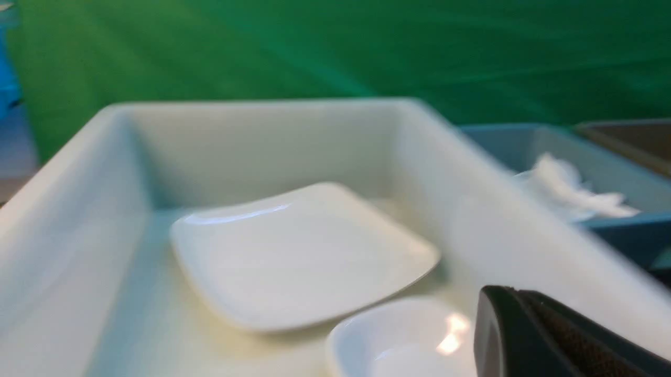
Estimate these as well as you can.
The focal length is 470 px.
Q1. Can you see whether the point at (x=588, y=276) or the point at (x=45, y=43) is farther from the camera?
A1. The point at (x=45, y=43).

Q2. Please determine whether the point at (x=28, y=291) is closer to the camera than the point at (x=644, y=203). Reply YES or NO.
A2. YES.

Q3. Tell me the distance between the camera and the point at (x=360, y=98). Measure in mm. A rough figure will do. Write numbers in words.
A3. Six hundred seventy-one millimetres.

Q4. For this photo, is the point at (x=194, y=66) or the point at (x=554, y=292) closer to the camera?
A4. The point at (x=554, y=292).

